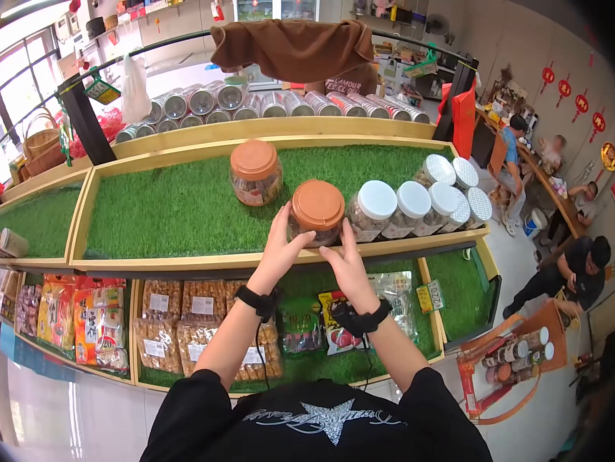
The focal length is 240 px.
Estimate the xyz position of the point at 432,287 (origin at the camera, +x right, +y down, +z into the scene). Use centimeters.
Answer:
(50.3, 22.4, 83.3)

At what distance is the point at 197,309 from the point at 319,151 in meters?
0.65

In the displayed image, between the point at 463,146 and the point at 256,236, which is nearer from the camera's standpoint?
the point at 256,236

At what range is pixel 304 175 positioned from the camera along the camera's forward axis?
58.4 cm

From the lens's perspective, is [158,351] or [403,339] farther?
[158,351]

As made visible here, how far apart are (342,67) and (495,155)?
97.74 inches

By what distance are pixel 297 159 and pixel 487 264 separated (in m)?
1.20

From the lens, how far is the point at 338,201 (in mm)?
426

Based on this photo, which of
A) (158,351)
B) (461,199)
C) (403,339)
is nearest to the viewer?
(403,339)

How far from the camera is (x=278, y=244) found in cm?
37.1

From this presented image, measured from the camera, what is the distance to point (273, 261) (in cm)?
35.6

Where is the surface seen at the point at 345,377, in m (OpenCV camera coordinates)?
(0.140, 0.506, 0.695)

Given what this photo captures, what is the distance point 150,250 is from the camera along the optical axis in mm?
476

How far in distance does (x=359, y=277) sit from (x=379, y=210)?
122 millimetres

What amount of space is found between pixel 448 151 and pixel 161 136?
92.6 centimetres

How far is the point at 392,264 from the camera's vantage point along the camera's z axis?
3.037 ft

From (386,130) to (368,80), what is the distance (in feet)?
1.98

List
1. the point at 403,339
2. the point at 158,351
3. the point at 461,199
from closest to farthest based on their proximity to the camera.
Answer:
the point at 403,339 → the point at 461,199 → the point at 158,351

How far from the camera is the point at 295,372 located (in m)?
0.70

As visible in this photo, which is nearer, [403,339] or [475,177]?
[403,339]

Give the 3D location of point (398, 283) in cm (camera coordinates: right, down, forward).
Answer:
(36.2, 20.6, 87.3)

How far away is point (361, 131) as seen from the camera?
0.69 meters

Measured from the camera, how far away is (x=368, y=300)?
0.34m
